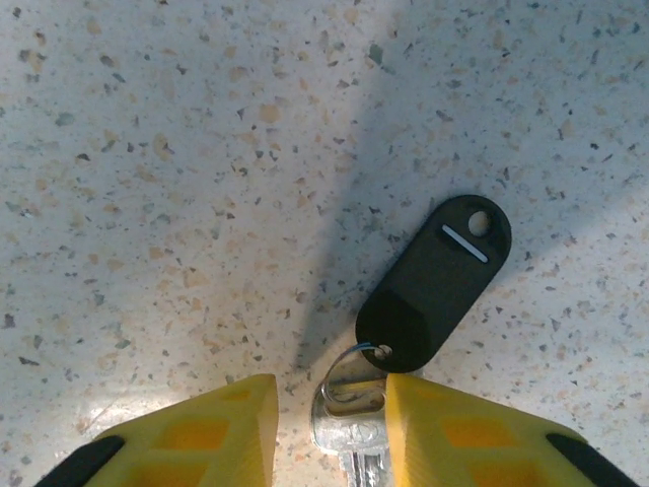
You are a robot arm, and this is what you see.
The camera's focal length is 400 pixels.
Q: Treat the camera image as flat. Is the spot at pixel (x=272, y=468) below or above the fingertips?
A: below
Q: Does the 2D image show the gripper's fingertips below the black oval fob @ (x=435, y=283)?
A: yes
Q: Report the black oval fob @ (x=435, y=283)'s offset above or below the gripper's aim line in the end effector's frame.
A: 0.022 m up
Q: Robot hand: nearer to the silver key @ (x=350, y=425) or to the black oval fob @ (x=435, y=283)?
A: the silver key
